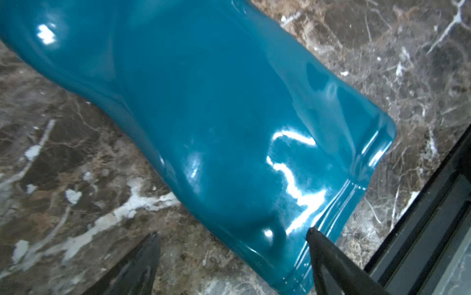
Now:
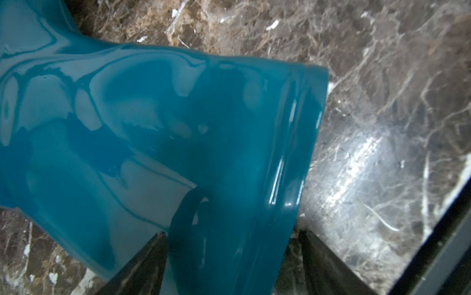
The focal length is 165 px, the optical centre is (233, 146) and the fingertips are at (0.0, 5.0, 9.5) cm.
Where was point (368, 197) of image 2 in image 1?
[371, 199]
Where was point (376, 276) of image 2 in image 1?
[367, 247]
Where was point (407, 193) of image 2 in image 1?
[388, 203]
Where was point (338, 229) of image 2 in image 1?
[354, 214]
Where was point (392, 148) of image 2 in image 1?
[386, 176]
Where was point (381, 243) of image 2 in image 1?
[372, 228]
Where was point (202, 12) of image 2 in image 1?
[303, 34]
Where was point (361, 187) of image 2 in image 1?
[369, 193]
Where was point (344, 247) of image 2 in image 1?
[355, 226]
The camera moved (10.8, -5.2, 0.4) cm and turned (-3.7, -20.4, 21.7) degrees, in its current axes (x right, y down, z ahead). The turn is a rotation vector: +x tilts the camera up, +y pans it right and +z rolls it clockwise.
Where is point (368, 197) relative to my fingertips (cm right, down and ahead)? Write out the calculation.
Same point in image 1: (371, 199)
Lens distortion: small
Without the rotation = (371, 199) rotated by (3.7, 20.4, -21.7) degrees = (535, 114)
Shift in x = 535 - 368 = 167 px
Pixels from centre = 535 - 233 = 302 px
Depth = (focal length * move right - pixels from centre * move ahead) / shift = (165 * 10.8 - 302 * 0.4) / 167 = (1782 - 120.8) / 167 = 1661.2 / 167 = 9.9 cm
Right of the camera ≈ 8.2 cm
Down from the camera ≈ 2.8 cm
From the fingertips = (right, down, depth) - fingertips = (8.2, 2.8, 9.9) - (0.0, 5.0, 9.5) = (8.2, -2.2, 0.4) cm
Between the fingers? no
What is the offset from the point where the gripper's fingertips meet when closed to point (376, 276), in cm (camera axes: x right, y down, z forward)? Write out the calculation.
Same point in image 1: (367, 247)
Lens distortion: small
Without the rotation = (367, 247) rotated by (3.7, 20.4, -21.7) degrees = (554, 186)
Shift in x = 554 - 376 = 178 px
Pixels from centre = 554 - 233 = 321 px
Depth = (focal length * move right - pixels from centre * move ahead) / shift = (165 * 10.8 - 321 * 0.4) / 178 = (1782 - 128.4) / 178 = 1653.6 / 178 = 9.3 cm
Right of the camera ≈ 8.1 cm
Down from the camera ≈ 6.8 cm
From the fingertips = (right, down, depth) - fingertips = (8.1, 6.8, 9.3) - (0.0, 5.0, 9.5) = (8.1, 1.8, -0.2) cm
Between the fingers? no
